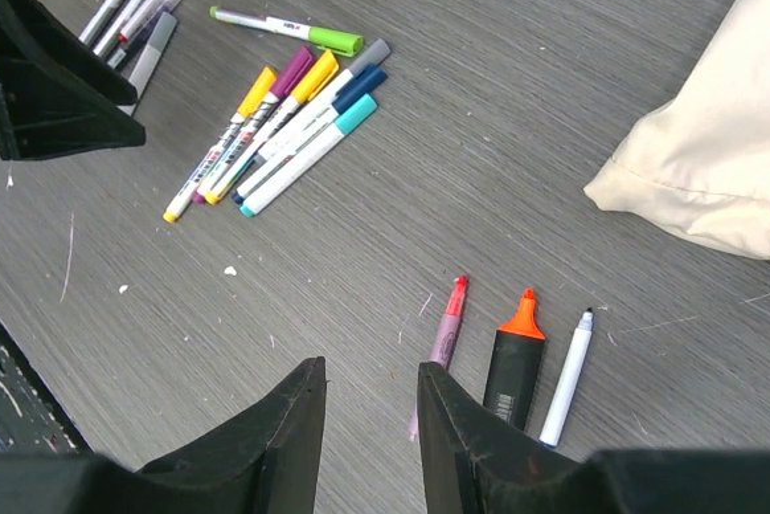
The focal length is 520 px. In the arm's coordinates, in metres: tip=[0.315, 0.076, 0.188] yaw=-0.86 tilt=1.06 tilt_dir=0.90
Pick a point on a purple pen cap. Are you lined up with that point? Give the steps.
Purple pen cap: at (300, 64)
Going straight down, the gripper lands at: (469, 381)
Gap right in the image ≈ -0.112 m
Gap up in the image ≈ 0.227 m
Image right, in the arm's axes = (cos(yaw), sin(yaw)) = (cos(-0.86), sin(-0.86)) = (0.652, -0.758)
Image up, in the arm's axes = (-sin(yaw), cos(yaw)) = (0.758, 0.652)
Move = gap right · image right + gap up · image up = -0.112 · (0.652, -0.758) + 0.227 · (0.758, 0.652) = (0.099, 0.233) m
Goal = tip + move = (0.315, 0.076) + (0.099, 0.233) = (0.414, 0.309) m
Length of the move = √(0.099² + 0.233²) = 0.253 m
Lined up (within 0.02 m)? 0.253 ≥ 0.02, so no
